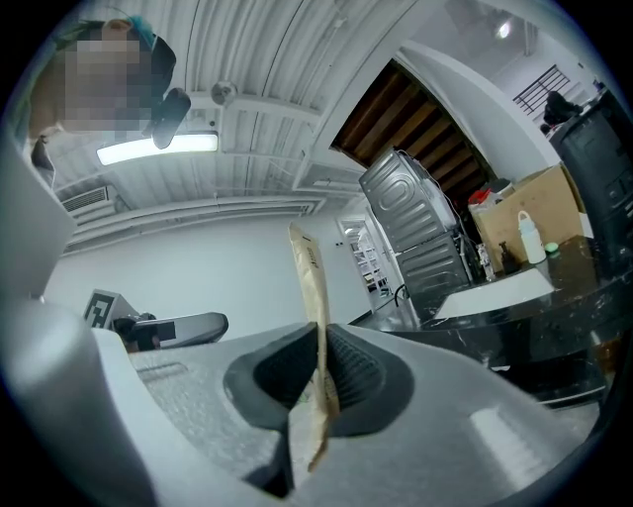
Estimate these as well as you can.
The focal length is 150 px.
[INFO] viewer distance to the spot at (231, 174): 72 inches
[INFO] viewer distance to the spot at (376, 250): 135 inches
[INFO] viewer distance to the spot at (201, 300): 64 inches
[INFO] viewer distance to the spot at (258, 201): 80 inches
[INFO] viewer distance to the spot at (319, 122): 53 inches
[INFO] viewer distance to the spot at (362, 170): 93 inches
